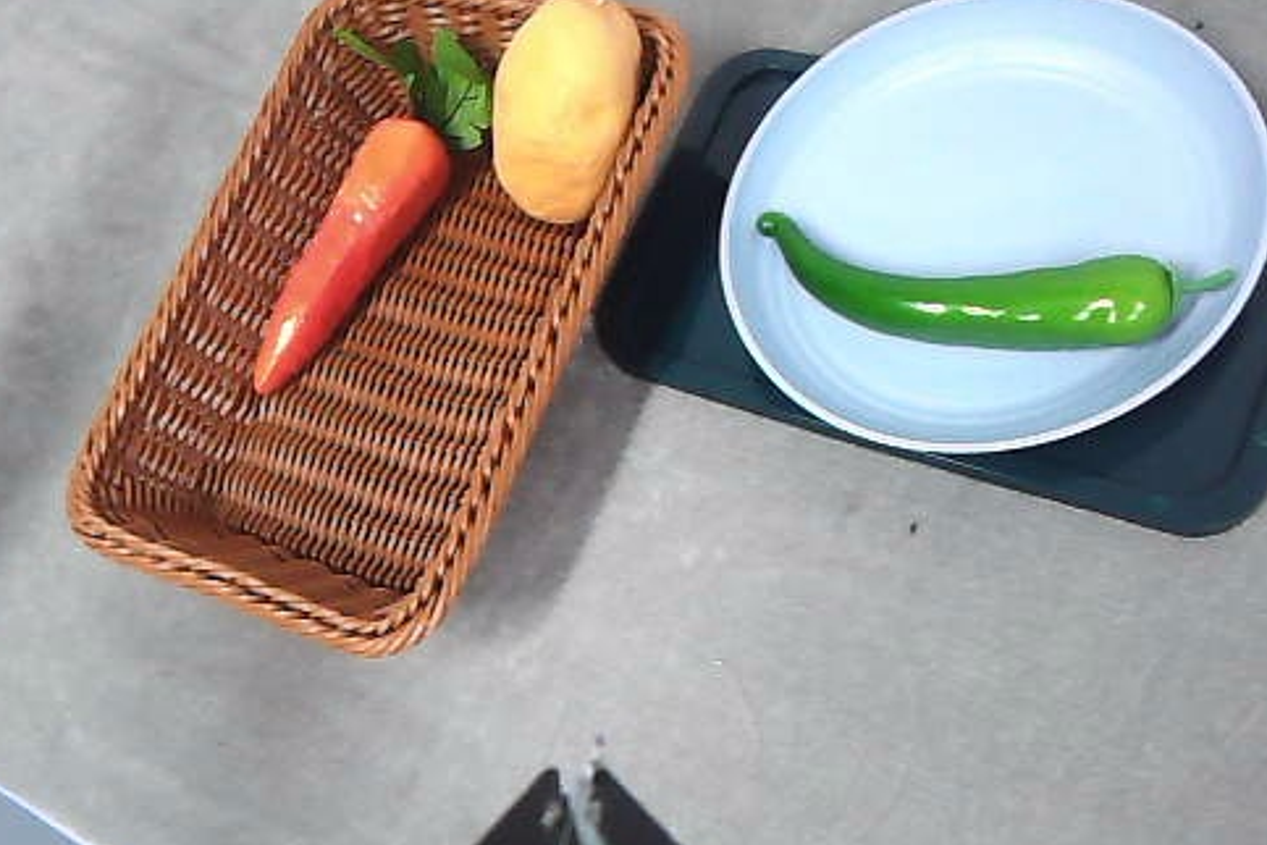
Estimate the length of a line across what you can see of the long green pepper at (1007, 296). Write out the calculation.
Real size ≈ 13.9 cm
Edges: (793, 271), (1178, 316)
Apparent size = √((1178 - 793)² + (316 - 271)²) = 388 px
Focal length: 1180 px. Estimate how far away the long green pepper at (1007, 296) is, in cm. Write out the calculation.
Depth = focal length × real size / apparent size = 1180 × 13.9 / 388 = 42.3 cm
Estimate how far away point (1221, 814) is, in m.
0.39
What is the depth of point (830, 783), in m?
0.43
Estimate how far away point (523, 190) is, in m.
0.49
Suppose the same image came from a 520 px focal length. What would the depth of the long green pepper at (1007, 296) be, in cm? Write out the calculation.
Depth = focal length × real size / apparent size = 520 × 13.9 / 388 = 18.6 cm
